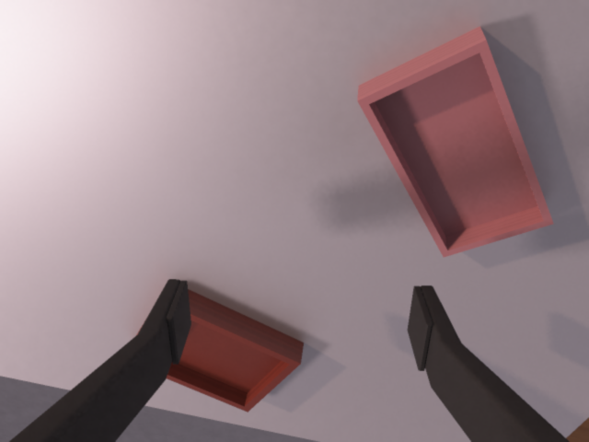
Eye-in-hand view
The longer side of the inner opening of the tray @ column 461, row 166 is 2.5 inches.
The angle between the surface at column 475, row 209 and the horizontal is 0°.
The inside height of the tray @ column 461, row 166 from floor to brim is 0.3 inches.
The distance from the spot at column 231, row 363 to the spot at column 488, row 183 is 6.0 inches.
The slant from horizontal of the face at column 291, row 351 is 90°.
